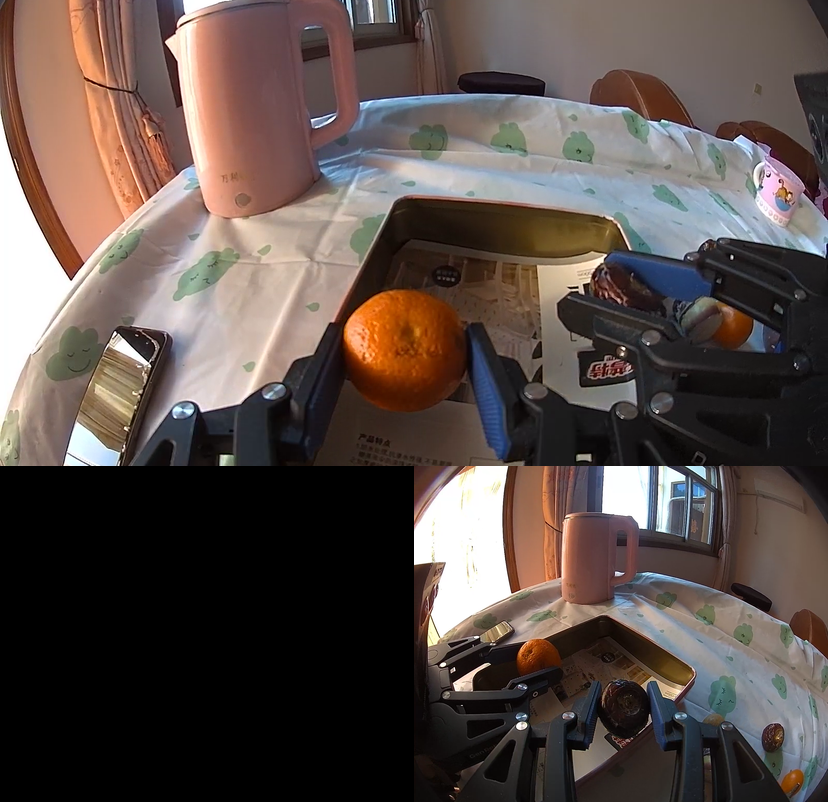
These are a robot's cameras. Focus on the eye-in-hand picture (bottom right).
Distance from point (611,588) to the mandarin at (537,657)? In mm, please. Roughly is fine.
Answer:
285 millimeters
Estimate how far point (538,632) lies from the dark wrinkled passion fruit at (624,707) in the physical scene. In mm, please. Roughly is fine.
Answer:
237 millimeters
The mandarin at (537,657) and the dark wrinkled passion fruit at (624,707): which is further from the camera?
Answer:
The mandarin
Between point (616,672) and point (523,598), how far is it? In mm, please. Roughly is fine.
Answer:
314 millimeters
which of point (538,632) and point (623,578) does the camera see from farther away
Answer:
Point (623,578)
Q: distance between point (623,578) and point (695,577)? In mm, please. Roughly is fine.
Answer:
1685 millimeters
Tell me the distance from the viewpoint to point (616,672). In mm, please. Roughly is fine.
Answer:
197 millimeters
